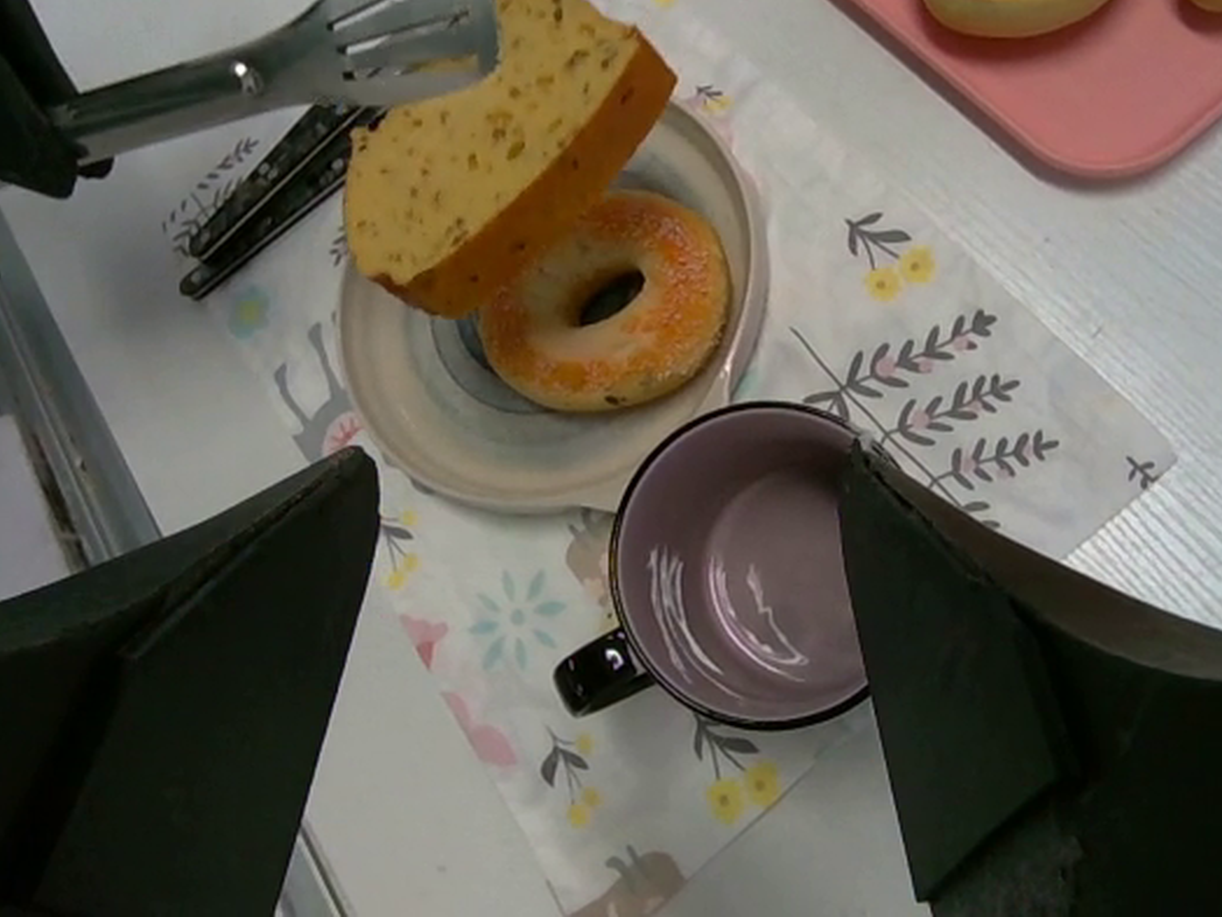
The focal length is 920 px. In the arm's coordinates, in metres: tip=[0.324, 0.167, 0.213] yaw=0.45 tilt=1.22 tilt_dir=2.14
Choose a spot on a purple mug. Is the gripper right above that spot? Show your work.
Purple mug: pixel (726, 544)
Where the gripper would land: (789, 575)
Gap right in the picture ≈ -0.022 m
Gap up in the picture ≈ 0.010 m
Picture right, in the arm's axes = (cos(yaw), sin(yaw)) = (cos(0.45), sin(0.45)) = (0.900, 0.435)
Picture up, in the arm's axes = (-sin(yaw), cos(yaw)) = (-0.435, 0.900)
Move = gap right × picture right + gap up × picture up = -0.022 × (0.900, 0.435) + 0.010 × (-0.435, 0.900) = (-0.024, -0.001) m
New position = tip + move = (0.324, 0.167) + (-0.024, -0.001) = (0.300, 0.166) m
Length of the move = √((-0.024)² + (-0.001)²) = 0.024 m
Lined up (within 0.02 m)? 0.024 ≥ 0.02, so no
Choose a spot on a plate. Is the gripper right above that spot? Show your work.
Plate: pixel (437, 409)
Where the gripper would land: (789, 575)
Gap right in the picture ≈ -0.147 m
Gap up in the picture ≈ 0.071 m
Picture right, in the arm's axes = (cos(yaw), sin(yaw)) = (cos(0.45), sin(0.45)) = (0.900, 0.435)
Picture up, in the arm's axes = (-sin(yaw), cos(yaw)) = (-0.435, 0.900)
Move = gap right × picture right + gap up × picture up = -0.147 × (0.900, 0.435) + 0.071 × (-0.435, 0.900) = (-0.163, 0.000) m
New position = tip + move = (0.324, 0.167) + (-0.163, 0.000) = (0.161, 0.167) m
Length of the move = √((-0.163)² + 0.000²) = 0.163 m
Lined up (within 0.02 m)? 0.163 ≥ 0.02, so no
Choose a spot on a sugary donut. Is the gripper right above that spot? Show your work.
Sugary donut: pixel (628, 358)
Where the gripper would land: (789, 575)
Gap right in the picture ≈ -0.051 m
Gap up in the picture ≈ 0.074 m
Picture right, in the arm's axes = (cos(yaw), sin(yaw)) = (cos(0.45), sin(0.45)) = (0.900, 0.435)
Picture up, in the arm's axes = (-sin(yaw), cos(yaw)) = (-0.435, 0.900)
Move = gap right × picture right + gap up × picture up = -0.051 × (0.900, 0.435) + 0.074 × (-0.435, 0.900) = (-0.078, 0.044) m
New position = tip + move = (0.324, 0.167) + (-0.078, 0.044) = (0.246, 0.211) m
Length of the move = √((-0.078)² + 0.044²) = 0.090 m
Lined up (within 0.02 m)? 0.090 ≥ 0.02, so no
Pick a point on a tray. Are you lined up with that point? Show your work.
Tray: pixel (1104, 99)
Where the gripper would land: (789, 575)
Gap right in the picture ≈ 0.121 m
Gap up in the picture ≈ 0.168 m
Picture right, in the arm's axes = (cos(yaw), sin(yaw)) = (cos(0.45), sin(0.45)) = (0.900, 0.435)
Picture up, in the arm's axes = (-sin(yaw), cos(yaw)) = (-0.435, 0.900)
Move = gap right × picture right + gap up × picture up = 0.121 × (0.900, 0.435) + 0.168 × (-0.435, 0.900) = (0.036, 0.204) m
New position = tip + move = (0.324, 0.167) + (0.036, 0.204) = (0.360, 0.371) m
Length of the move = √(0.036² + 0.204²) = 0.207 m
Lined up (within 0.02 m)? 0.207 ≥ 0.02, so no
